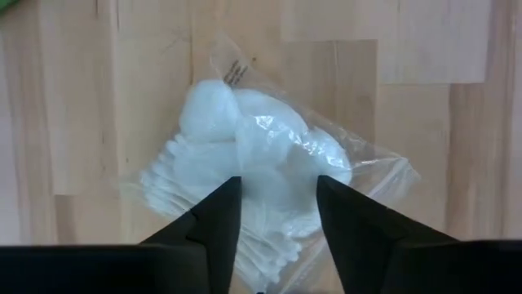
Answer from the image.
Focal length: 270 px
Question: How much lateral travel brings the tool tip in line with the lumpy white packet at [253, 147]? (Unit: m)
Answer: left: 0.013 m

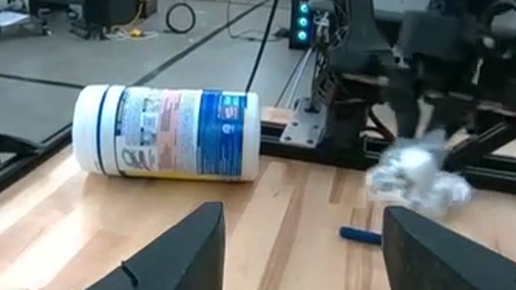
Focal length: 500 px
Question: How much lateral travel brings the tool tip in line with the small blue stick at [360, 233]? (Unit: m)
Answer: right: 0.094 m

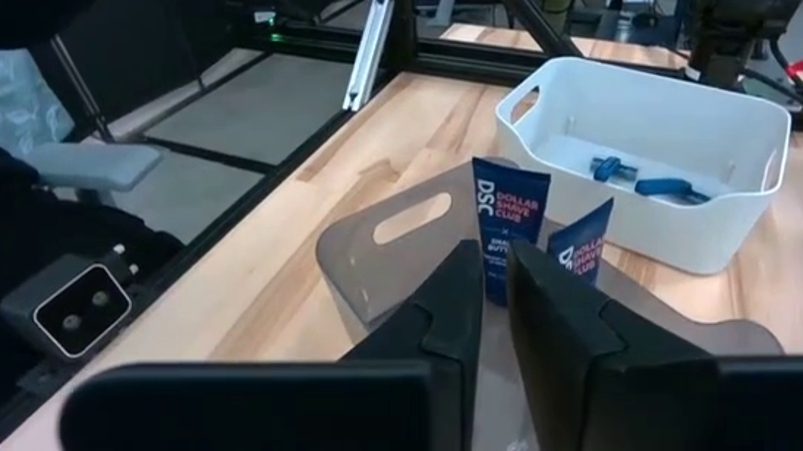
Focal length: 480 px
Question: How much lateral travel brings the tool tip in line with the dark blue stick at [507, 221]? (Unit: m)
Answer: right: 0.018 m

